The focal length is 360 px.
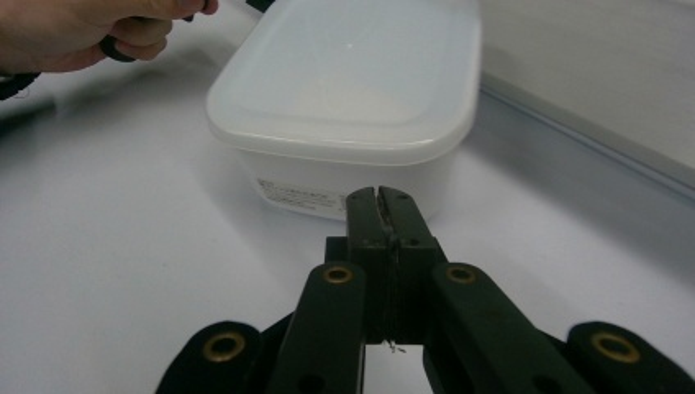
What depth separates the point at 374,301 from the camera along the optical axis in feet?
0.26

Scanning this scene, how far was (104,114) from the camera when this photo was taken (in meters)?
0.27

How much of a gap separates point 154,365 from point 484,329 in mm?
155

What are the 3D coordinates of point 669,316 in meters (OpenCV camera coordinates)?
(0.126, 0.047, 0.138)

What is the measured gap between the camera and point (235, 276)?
0.17m

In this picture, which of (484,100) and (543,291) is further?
(484,100)

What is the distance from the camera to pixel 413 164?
13.1 cm

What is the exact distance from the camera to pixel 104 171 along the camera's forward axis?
0.23 meters

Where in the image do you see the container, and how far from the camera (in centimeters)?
[353, 107], 13.7 centimeters

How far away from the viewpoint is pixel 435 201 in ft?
0.55

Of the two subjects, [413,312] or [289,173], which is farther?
[289,173]

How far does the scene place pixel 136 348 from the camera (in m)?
0.16

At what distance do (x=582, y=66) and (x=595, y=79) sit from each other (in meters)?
0.01

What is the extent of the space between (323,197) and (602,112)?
0.489ft

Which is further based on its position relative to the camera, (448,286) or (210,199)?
(210,199)

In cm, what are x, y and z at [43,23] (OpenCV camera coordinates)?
(-18.3, -10.4, 21.4)

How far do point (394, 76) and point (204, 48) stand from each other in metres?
0.22

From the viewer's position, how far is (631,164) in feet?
0.57
